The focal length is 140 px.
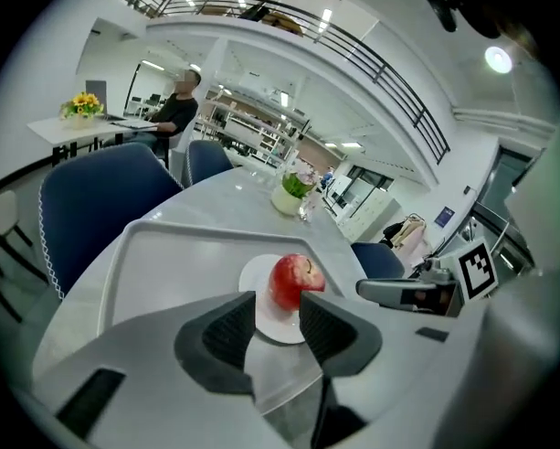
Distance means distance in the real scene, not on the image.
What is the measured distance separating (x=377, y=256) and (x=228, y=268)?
2.940 feet

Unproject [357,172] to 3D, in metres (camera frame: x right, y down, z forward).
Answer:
(3.359, -2.257, 5.360)

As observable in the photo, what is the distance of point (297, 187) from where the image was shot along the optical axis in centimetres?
48.2

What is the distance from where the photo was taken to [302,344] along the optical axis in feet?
0.53

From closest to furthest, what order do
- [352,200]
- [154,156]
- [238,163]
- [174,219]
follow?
[174,219] → [154,156] → [238,163] → [352,200]

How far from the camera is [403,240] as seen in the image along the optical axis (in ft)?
7.65

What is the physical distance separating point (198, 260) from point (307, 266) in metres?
0.16

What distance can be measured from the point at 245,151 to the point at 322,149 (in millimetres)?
3106

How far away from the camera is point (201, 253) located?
200 millimetres

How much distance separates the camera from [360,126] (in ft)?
9.17

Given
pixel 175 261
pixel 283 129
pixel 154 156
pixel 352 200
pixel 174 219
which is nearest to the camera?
pixel 175 261

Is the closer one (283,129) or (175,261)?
(175,261)

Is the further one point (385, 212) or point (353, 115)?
point (385, 212)

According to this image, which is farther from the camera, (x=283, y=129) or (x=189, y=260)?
(x=283, y=129)

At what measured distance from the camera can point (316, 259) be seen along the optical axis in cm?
34.0

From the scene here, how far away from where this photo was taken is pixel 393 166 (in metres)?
3.57

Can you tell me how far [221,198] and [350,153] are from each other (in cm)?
620.8

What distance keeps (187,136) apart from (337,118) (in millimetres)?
3655

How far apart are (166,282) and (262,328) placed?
138 millimetres

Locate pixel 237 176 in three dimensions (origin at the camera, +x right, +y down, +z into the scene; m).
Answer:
(-0.191, -0.218, 0.598)

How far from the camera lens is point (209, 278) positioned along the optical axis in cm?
17.7

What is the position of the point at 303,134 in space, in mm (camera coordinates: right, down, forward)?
(414, -1542, 2130)

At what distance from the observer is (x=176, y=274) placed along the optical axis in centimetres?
15.3
